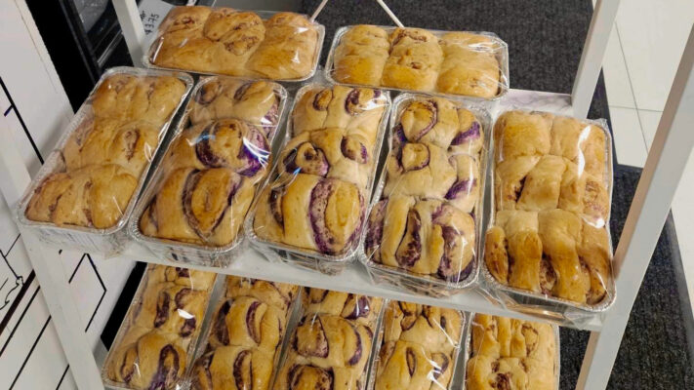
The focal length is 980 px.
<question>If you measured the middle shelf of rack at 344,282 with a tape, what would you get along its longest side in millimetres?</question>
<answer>Approx. 465 mm</answer>
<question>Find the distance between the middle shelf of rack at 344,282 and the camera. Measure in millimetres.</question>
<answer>Approx. 914 mm</answer>
